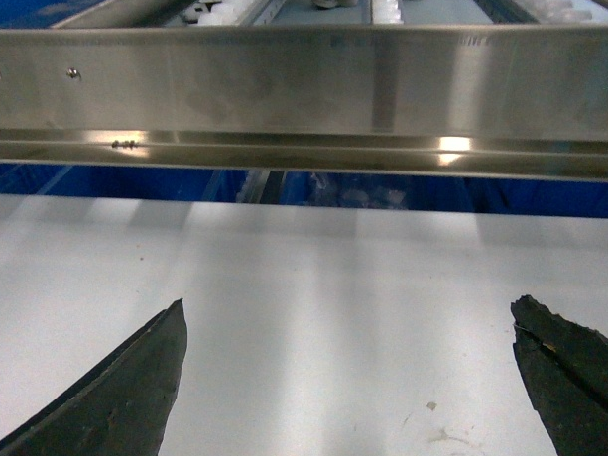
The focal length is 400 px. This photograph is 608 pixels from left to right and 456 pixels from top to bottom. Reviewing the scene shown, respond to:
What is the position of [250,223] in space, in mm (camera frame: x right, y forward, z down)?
(-48, 366, -4)

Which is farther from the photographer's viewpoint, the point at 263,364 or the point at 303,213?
the point at 303,213

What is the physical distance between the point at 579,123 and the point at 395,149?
10.9 cm

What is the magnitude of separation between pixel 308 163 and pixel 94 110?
147 mm

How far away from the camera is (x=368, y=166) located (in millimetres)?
276

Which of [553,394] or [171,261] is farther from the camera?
[171,261]

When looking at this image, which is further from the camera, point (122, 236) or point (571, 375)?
point (122, 236)

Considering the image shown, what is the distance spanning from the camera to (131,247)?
35.7cm

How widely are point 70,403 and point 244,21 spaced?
15.02 inches

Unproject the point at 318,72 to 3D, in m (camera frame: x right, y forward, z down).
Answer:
(0.009, 0.235, -0.090)

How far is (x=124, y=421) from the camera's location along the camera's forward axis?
7.4 centimetres

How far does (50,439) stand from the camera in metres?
0.06

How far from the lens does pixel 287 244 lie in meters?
0.35

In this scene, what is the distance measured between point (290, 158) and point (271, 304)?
0.11 metres

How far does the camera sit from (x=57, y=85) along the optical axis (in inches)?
10.35

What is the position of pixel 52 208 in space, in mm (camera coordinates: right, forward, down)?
(-246, 398, -19)

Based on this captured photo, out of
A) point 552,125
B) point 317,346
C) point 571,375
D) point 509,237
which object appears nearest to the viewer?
point 571,375

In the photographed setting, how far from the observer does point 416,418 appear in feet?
0.81

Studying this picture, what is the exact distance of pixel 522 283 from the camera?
12.10 inches

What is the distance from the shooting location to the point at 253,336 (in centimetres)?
29.1

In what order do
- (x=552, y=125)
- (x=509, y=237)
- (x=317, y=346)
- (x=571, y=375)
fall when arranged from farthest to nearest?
(x=509, y=237), (x=317, y=346), (x=552, y=125), (x=571, y=375)

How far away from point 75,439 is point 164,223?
32.5 centimetres

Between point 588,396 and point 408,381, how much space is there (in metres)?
0.20
